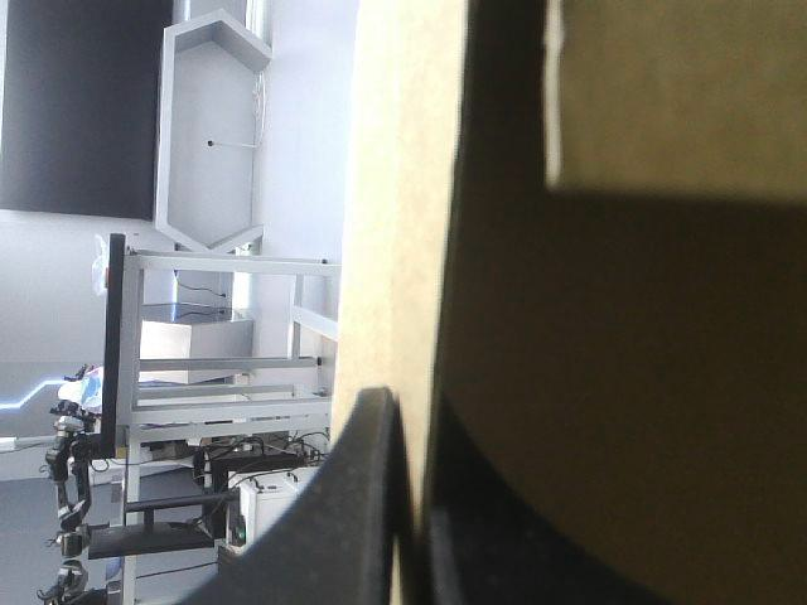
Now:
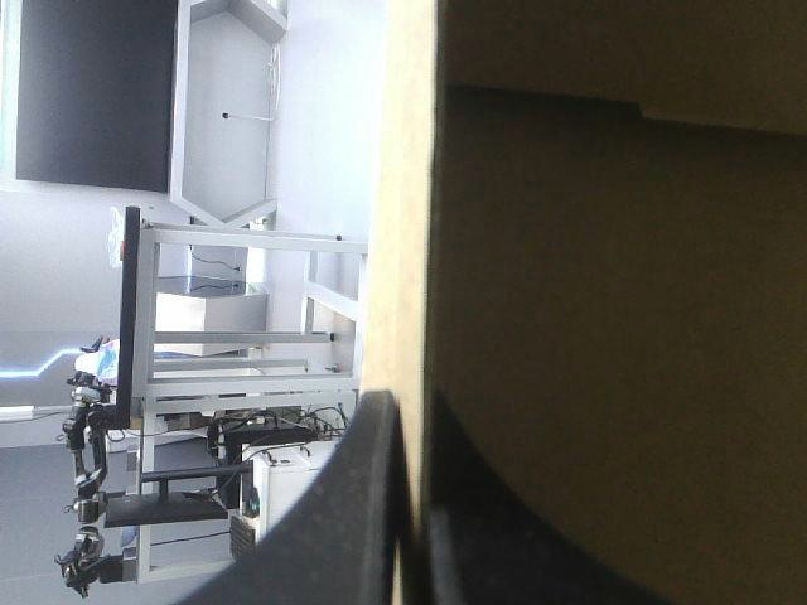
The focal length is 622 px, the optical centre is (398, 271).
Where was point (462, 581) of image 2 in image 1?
on the gripper
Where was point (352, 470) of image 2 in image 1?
on the gripper
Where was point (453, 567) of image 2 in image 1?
on the gripper
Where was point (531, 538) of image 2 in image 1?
on the gripper
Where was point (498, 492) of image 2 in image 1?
on the gripper
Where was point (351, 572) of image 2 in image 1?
on the gripper
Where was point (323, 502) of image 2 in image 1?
on the gripper
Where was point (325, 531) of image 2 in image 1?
on the gripper
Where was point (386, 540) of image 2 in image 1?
on the gripper
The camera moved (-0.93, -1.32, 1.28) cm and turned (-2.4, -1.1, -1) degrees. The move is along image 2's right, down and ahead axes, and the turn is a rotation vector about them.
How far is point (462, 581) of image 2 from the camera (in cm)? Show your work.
In image 1: it moves with the camera, so can't triangulate
Estimated depth ≈ 6.2 cm
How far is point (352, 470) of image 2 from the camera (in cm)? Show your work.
In image 1: it moves with the camera, so can't triangulate
Estimated depth ≈ 8.7 cm
